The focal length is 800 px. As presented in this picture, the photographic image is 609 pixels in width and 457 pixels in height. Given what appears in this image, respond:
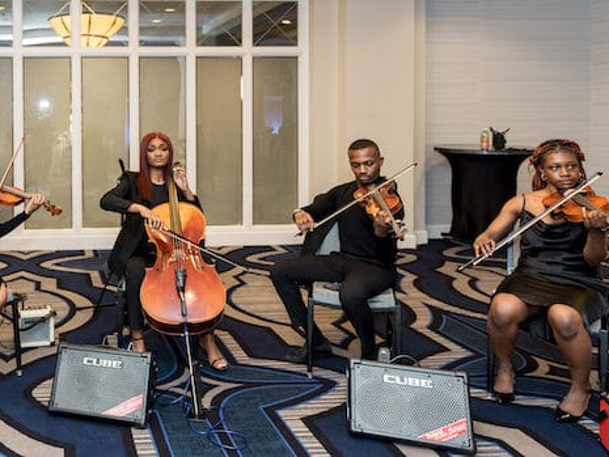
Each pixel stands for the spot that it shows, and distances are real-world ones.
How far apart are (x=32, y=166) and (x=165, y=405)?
16.6 feet

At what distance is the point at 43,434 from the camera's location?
3.06m

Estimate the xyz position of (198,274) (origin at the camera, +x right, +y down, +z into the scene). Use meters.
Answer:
(-0.47, 0.20, 3.56)

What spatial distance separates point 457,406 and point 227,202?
17.8 feet

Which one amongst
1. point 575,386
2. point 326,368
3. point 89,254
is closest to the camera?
point 575,386

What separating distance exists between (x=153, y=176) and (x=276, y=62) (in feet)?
13.4

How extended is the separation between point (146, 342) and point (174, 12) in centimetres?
456

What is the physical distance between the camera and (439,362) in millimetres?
4093

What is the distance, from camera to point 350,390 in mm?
3077

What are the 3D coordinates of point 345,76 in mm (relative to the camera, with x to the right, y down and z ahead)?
(387, -1453, 7707)

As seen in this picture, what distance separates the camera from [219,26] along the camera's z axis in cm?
795

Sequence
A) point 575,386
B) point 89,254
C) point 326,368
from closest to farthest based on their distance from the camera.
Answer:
point 575,386 < point 326,368 < point 89,254

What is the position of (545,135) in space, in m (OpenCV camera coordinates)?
(2.56, -0.99, 8.63)

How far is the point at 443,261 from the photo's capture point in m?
7.12

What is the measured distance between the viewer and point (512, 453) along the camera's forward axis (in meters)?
2.96

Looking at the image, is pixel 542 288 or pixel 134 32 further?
pixel 134 32

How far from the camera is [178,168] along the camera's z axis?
13.7ft

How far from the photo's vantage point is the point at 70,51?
25.3 feet

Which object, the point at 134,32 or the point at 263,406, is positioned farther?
the point at 134,32

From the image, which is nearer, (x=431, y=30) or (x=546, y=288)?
(x=546, y=288)

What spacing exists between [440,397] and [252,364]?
1272 mm

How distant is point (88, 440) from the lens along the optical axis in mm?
2987

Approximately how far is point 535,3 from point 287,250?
12.2ft
